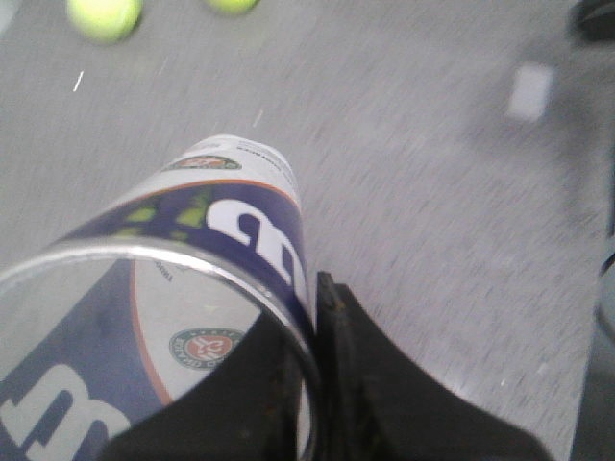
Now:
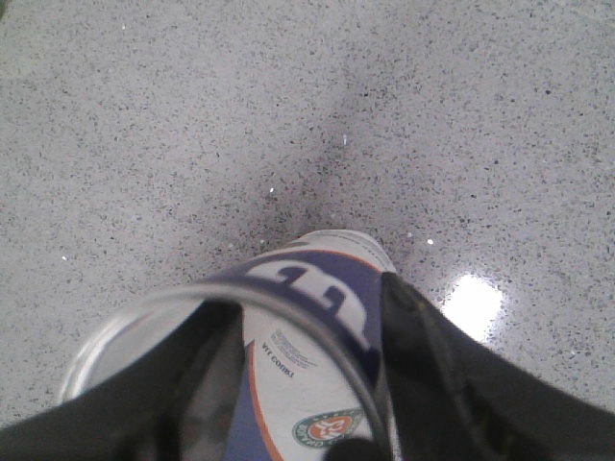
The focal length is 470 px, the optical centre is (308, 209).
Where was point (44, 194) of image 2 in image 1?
out of view
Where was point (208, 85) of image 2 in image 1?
hidden
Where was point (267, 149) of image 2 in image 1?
hidden
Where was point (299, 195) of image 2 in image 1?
hidden
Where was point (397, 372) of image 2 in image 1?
on the gripper
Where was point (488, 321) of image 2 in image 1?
hidden
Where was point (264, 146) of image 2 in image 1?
hidden
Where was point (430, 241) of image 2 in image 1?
hidden
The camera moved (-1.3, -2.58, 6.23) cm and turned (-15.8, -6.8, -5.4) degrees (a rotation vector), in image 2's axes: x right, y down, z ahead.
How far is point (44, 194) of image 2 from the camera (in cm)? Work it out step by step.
In image 1: out of view, so can't triangulate
Estimated depth ~ 34.5 cm
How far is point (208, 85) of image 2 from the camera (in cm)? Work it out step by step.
In image 1: hidden, so can't triangulate
Estimated depth ~ 34.2 cm
